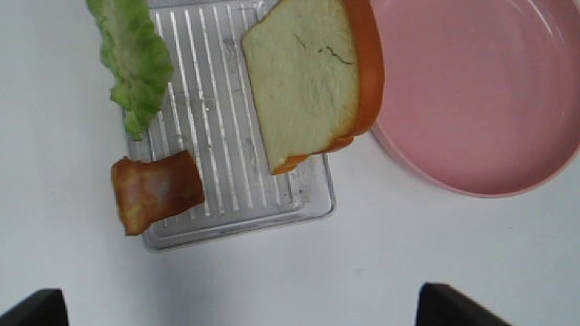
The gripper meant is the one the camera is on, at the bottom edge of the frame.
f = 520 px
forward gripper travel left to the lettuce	28.6cm.
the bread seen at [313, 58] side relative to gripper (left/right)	Right.
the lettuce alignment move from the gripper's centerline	Left 7.2cm, up 2.7cm.
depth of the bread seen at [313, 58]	31.4cm.
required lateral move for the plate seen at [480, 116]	Right.
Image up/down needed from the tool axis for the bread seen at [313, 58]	Up.
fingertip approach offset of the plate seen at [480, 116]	32.4cm.
